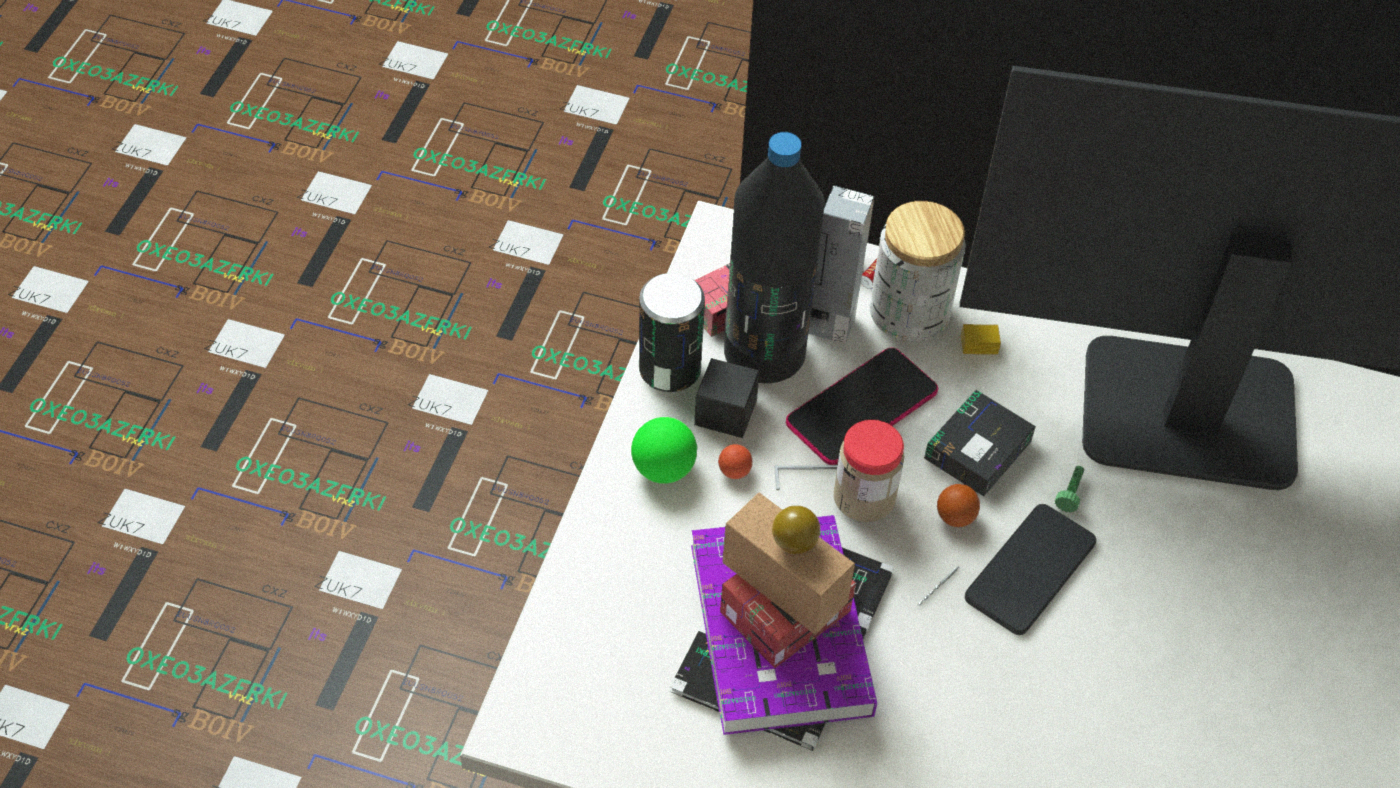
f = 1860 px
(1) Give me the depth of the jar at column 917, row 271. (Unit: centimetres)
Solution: 191 cm
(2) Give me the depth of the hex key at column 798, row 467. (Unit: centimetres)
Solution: 189 cm
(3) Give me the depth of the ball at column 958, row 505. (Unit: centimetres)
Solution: 183 cm
